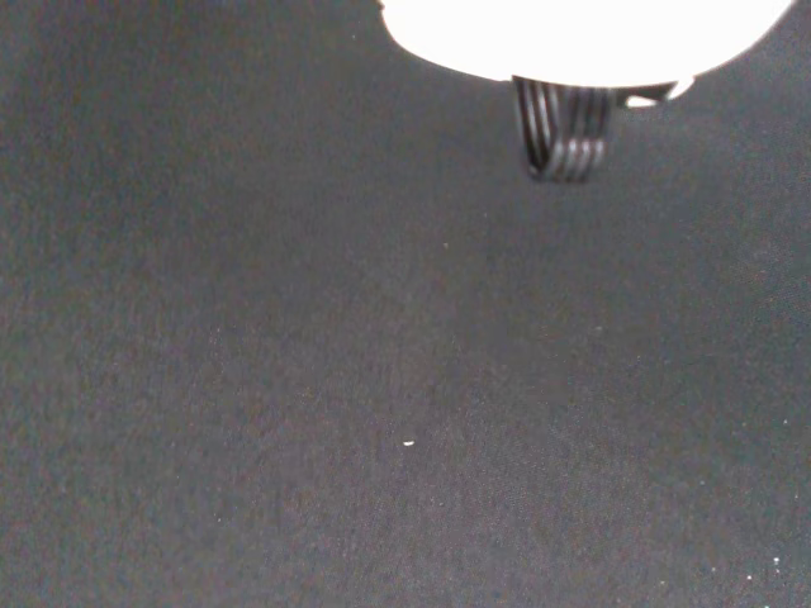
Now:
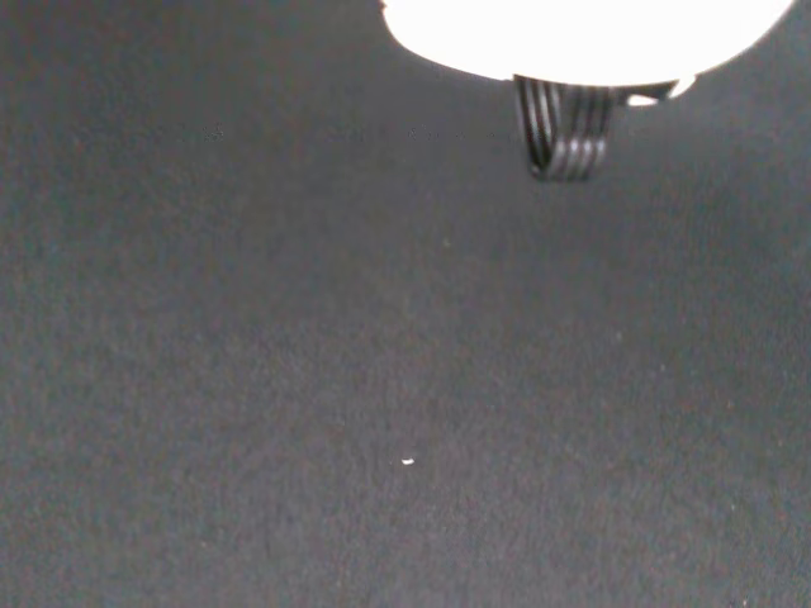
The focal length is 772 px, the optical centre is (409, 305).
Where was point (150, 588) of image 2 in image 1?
[169, 561]
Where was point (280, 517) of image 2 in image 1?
[291, 494]
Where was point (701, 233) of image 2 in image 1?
[672, 237]
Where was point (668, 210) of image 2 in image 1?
[643, 217]
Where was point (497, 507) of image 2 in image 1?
[489, 484]
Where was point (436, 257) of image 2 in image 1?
[436, 257]
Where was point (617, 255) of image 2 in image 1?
[598, 256]
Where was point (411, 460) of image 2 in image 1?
[411, 442]
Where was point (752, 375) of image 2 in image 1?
[717, 364]
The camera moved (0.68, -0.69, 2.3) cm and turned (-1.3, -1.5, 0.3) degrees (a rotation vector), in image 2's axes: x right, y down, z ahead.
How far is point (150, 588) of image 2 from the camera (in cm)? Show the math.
Same point in image 1: (169, 561)
Lens distortion: small
With the camera's turn undone = (169, 561) rotated by (1.3, 1.5, -0.3) degrees = (194, 541)
Shift in y = 541 − 588 = -47 px
Pixels from centre = 541 − 305 = 236 px
Depth = (focal length × move down − pixels from centre × move ahead) ÷ shift = (772 × (-0.69) − 236 × 2.3) ÷ (-47) = (-532.68 − 542.8) ÷ (-47) = -1075.48 ÷ (-47) = 22.9 cm
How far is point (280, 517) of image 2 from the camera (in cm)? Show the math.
Same point in image 1: (291, 494)
Lens distortion: small
With the camera's turn undone = (291, 494) rotated by (1.3, 1.5, -0.3) degrees = (313, 475)
Shift in y = 475 − 517 = -42 px
Pixels from centre = 475 − 305 = 170 px
Depth = (focal length × move down − pixels from centre × move ahead) ÷ shift = (772 × (-0.69) − 170 × 2.3) ÷ (-42) = (-532.68 − 391) ÷ (-42) = -923.68 ÷ (-42) = 22.0 cm
